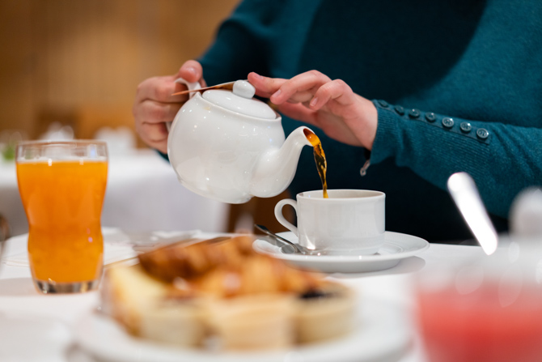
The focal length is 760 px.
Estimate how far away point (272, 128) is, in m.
0.733
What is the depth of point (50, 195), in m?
0.630
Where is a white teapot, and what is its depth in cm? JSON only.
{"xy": [232, 146], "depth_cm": 71.5}
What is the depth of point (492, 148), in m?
0.864
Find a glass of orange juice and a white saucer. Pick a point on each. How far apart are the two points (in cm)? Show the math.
Glass of orange juice: pixel (64, 211), depth ≈ 63.2 cm
White saucer: pixel (348, 262), depth ≈ 65.4 cm
Difference in the image plane ≈ 24.3 cm
Depth difference = 65.4 - 63.2 = 2.2 cm
Straight-line distance = √(difference in the image plane² + depth difference²) = √(24.3² + 2.2²) = 24.4 cm
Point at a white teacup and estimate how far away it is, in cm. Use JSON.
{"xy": [338, 221], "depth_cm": 68.2}
